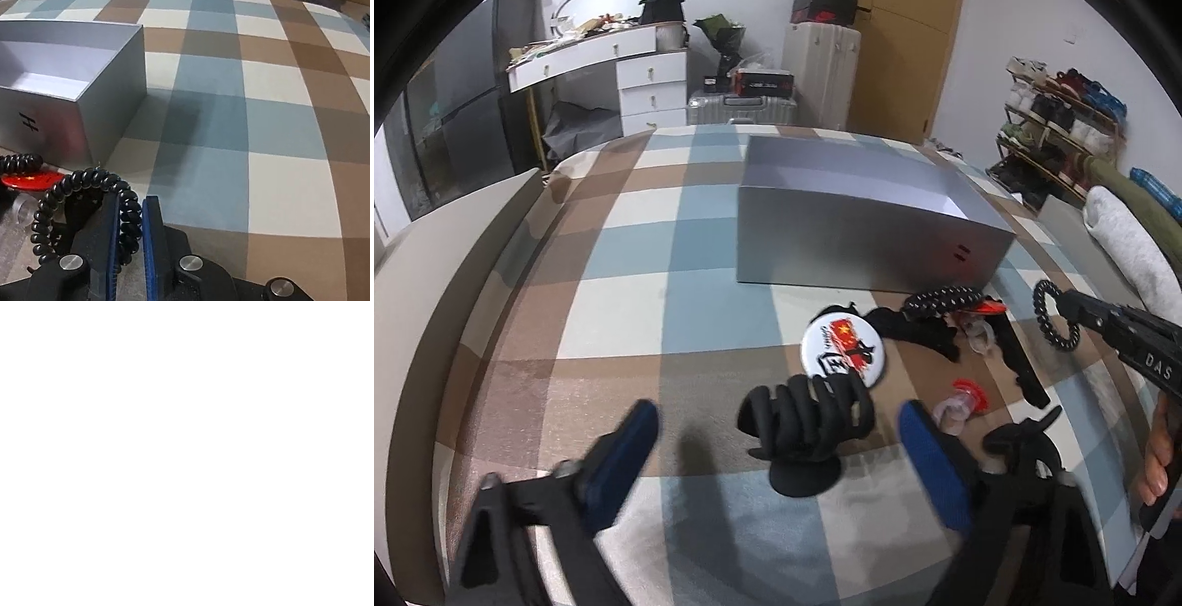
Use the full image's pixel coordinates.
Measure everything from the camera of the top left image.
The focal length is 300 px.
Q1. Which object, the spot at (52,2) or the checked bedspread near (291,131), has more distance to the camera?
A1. spot at (52,2)

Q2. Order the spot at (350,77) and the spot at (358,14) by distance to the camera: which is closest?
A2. spot at (350,77)

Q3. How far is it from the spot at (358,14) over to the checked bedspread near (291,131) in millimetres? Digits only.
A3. 1917

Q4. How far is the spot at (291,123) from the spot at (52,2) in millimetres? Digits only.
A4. 426

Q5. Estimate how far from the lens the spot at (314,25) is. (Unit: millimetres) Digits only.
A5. 375

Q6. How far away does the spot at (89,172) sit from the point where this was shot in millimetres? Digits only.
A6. 128

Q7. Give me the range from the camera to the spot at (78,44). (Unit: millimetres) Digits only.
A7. 227

